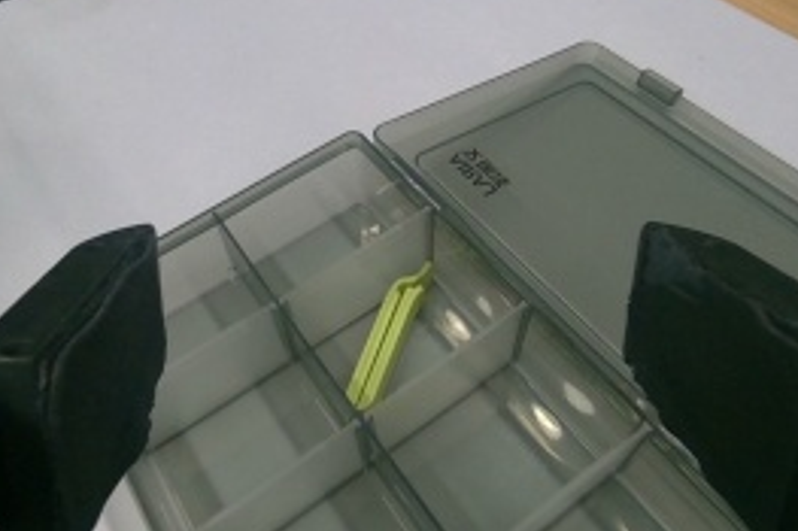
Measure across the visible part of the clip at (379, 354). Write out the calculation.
Real span ≈ 5.6 cm
Edge pixels: (357, 407), (415, 270)
Span in the image = sqrt((415 - 357)^2 + (407 - 270)^2) = 149 px
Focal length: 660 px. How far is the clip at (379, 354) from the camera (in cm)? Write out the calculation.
Distance from the camera = focal length * real span / span in the image = 660 * 5.6 / 149 = 24.8 cm
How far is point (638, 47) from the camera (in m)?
0.334
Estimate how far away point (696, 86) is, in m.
0.314
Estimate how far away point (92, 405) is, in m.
0.071
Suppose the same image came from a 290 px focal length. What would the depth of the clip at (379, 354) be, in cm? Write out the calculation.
Distance from the camera = focal length * real span / span in the image = 290 * 5.6 / 149 = 10.9 cm
